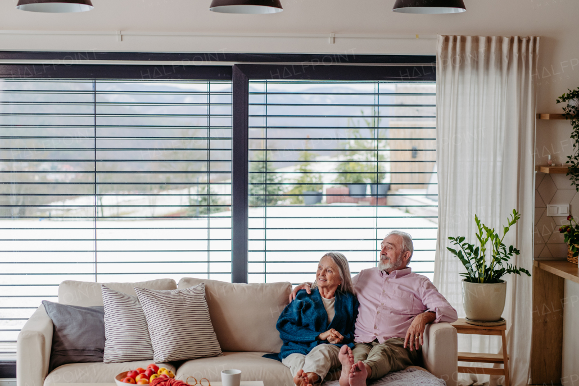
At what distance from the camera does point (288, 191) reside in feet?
13.5

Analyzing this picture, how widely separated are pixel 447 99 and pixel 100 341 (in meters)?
2.72

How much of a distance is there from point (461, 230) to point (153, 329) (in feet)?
7.17

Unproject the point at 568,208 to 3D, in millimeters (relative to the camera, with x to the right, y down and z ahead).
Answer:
(1990, 113, 4189)

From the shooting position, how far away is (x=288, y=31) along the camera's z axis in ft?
13.0

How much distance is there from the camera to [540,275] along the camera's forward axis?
413 centimetres

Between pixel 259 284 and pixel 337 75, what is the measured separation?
1562 millimetres

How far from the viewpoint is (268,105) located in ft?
13.3

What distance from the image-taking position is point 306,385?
2.84 meters

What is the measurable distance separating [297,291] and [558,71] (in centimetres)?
244

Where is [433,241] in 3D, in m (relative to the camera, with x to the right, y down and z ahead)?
(1.05, 0.36, 4.21)

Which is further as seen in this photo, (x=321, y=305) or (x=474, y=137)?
(x=474, y=137)

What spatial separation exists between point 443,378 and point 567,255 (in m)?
1.69

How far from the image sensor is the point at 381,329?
132 inches

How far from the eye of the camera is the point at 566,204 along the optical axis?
4.19 m

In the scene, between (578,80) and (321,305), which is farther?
(578,80)

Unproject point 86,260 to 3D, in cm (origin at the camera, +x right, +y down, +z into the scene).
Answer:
(-145, 48, 404)

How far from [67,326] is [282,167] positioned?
5.83 ft

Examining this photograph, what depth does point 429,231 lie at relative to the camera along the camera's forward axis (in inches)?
166

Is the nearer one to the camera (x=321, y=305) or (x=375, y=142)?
(x=321, y=305)

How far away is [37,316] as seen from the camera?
3219 millimetres
